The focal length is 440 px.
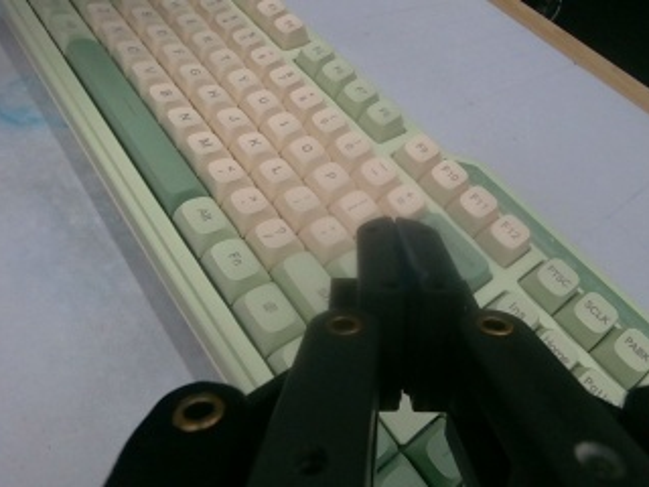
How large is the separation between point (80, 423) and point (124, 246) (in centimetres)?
7.2

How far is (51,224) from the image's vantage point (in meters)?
0.194

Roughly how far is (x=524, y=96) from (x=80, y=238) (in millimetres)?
309

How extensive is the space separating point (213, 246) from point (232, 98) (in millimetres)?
94

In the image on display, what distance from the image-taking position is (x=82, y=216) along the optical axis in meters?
0.199

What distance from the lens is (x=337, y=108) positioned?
0.228 m

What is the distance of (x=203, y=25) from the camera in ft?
0.813

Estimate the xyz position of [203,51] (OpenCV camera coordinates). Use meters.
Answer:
(-0.063, -0.101, 0.237)

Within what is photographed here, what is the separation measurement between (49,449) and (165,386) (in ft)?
0.121

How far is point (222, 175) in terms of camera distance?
18.5cm

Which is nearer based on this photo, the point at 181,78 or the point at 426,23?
the point at 181,78

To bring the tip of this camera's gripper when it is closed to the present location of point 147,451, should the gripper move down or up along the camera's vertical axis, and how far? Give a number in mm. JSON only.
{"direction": "down", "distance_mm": 19}

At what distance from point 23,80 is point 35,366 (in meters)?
0.165

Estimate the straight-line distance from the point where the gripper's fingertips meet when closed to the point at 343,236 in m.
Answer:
0.066

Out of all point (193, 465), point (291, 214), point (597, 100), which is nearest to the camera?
point (193, 465)

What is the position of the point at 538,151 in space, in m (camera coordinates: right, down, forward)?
(0.145, -0.062, 0.287)

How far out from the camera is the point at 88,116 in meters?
0.207

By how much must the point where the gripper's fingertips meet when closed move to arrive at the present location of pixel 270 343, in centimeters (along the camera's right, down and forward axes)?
(-3.5, 2.7, 3.8)

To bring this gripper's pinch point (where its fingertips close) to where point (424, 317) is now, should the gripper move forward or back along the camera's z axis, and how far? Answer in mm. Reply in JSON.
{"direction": "back", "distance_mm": 36}

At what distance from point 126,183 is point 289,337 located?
97mm

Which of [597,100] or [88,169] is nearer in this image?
[88,169]

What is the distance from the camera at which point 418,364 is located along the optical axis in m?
0.078

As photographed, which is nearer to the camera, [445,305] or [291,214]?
[445,305]

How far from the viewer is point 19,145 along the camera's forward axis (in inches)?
8.56

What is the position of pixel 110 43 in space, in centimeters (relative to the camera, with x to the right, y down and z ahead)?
(-10.7, -10.1, 23.0)

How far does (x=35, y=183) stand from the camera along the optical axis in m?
0.205

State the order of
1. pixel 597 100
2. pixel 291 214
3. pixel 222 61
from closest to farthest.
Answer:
1. pixel 291 214
2. pixel 222 61
3. pixel 597 100
